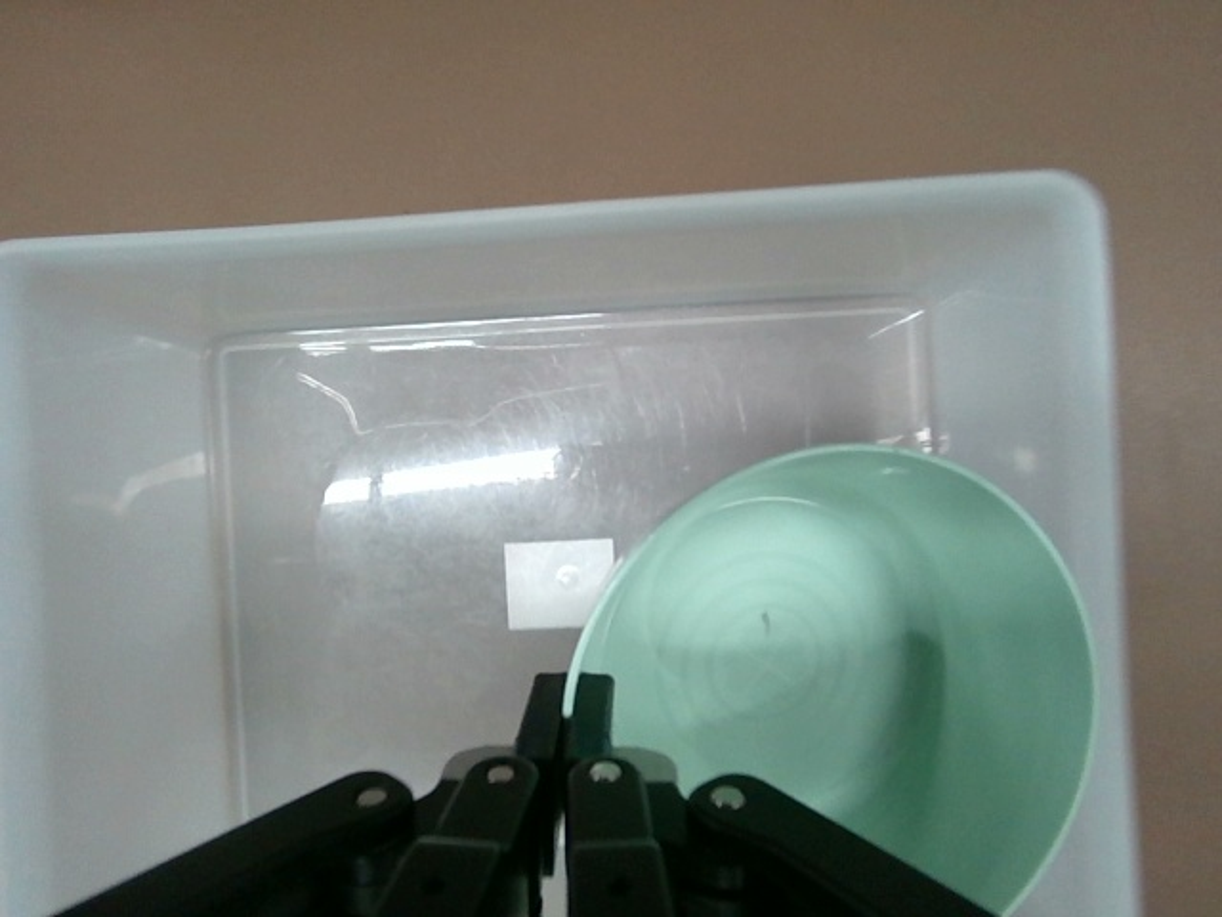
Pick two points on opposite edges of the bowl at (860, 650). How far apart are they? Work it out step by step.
Actual size ≈ 10.9 cm
Edges: (638, 550), (1095, 739)
Size in pixels = √((1095 − 638)² + (739 − 550)²) = 495 px
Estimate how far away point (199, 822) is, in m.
0.296
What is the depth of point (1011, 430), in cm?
24.6
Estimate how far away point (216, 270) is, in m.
0.235
